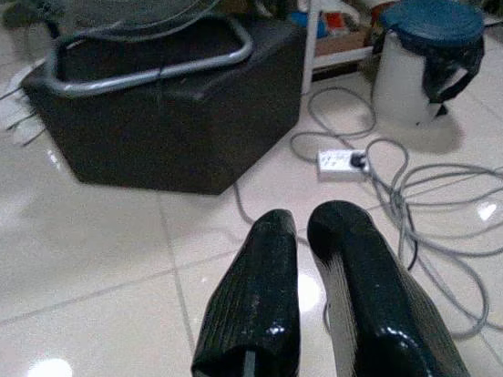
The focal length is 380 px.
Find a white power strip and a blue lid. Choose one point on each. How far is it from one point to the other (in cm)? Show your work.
White power strip: pixel (342, 161), depth ≈ 101.5 cm
Blue lid: pixel (432, 20), depth ≈ 96.6 cm
Difference across the image ≈ 42.7 cm
Depth difference = 101.5 − 96.6 = 4.9 cm
Straight-line distance = √(difference across the image² + depth difference²) = √(42.7² + 4.9²) = 43.0 cm
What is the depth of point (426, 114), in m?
1.139
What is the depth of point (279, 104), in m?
1.005
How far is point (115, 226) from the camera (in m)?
0.903
